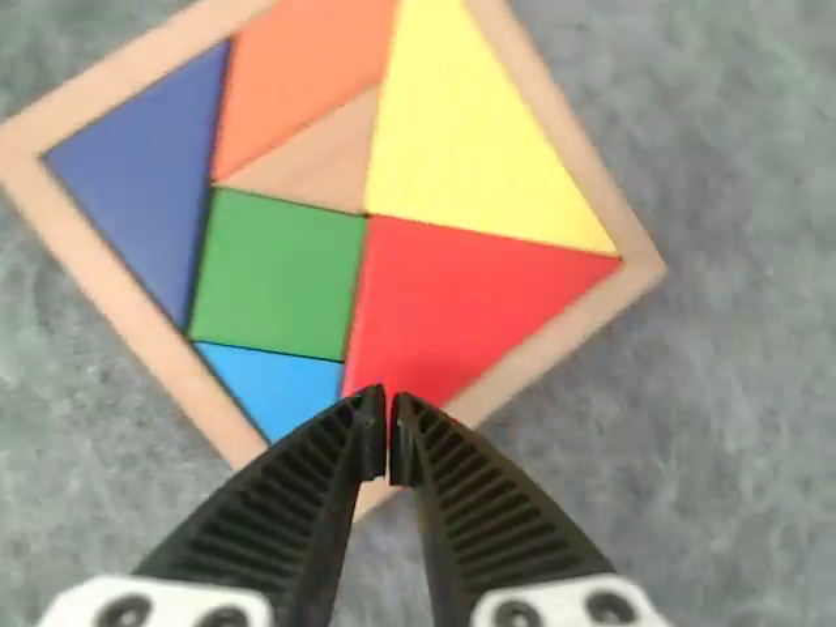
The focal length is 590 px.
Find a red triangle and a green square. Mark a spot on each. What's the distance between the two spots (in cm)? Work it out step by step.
Red triangle: pixel (448, 297), depth ≈ 15.1 cm
Green square: pixel (280, 264), depth ≈ 14.3 cm
Difference across the image ≈ 4.2 cm
Depth difference = 15.1 − 14.3 = 0.8 cm
Distance = √(difference across the image² + depth difference²) = √(4.2² + 0.8²) = 4.3 cm
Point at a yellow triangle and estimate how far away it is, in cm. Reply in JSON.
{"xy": [463, 156], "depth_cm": 15.1}
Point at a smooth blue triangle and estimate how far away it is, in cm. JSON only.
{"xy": [135, 169], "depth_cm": 13.8}
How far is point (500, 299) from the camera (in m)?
0.154
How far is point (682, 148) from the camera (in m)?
0.177
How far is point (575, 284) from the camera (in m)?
0.158
